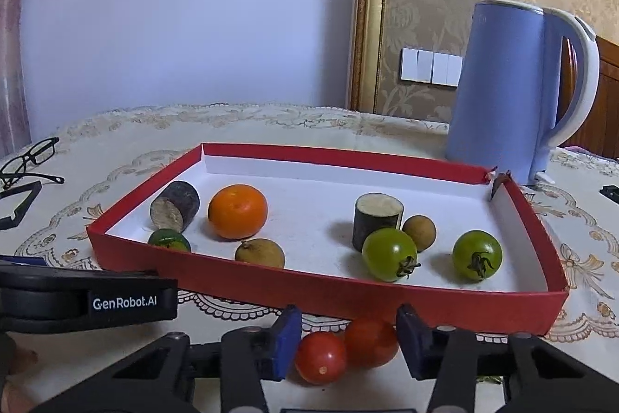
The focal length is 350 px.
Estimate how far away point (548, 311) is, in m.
0.169
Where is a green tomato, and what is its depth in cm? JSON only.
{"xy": [477, 252], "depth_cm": 20.8}
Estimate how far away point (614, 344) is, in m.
0.169
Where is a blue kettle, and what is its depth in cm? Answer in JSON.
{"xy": [503, 125], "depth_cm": 36.5}
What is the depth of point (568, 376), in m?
0.066
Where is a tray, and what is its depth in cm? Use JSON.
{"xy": [312, 187], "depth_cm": 32.6}
